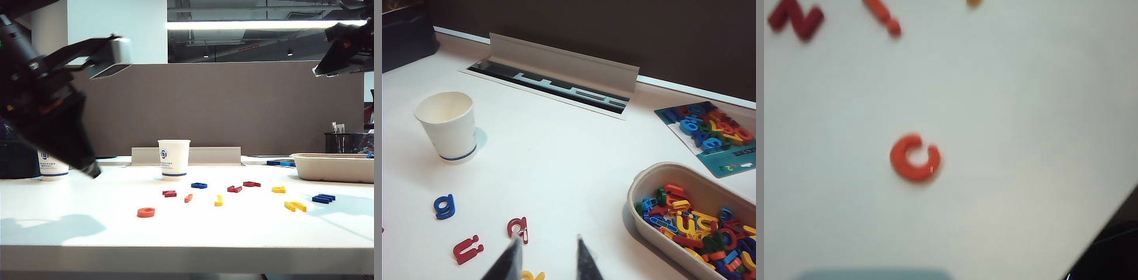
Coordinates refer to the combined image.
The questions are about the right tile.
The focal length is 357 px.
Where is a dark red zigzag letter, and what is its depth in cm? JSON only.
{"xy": [796, 17], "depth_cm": 18.9}
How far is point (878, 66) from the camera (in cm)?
18.9
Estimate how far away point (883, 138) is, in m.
0.180
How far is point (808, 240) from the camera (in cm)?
16.7
